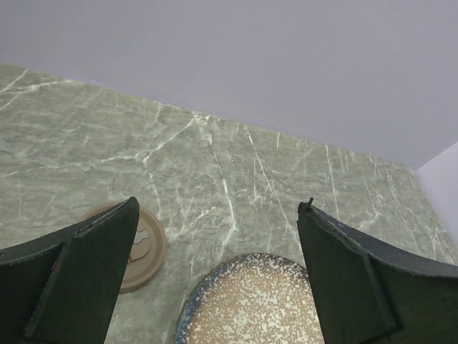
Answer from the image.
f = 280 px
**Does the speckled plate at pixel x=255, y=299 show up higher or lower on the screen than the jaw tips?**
Lower

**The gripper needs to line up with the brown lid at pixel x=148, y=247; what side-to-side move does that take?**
Left by 3.9 inches

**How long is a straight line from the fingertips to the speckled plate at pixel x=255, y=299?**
11.4 inches

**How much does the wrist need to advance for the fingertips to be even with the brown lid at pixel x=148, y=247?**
2.9 inches

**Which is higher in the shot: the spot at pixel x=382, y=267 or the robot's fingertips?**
The robot's fingertips

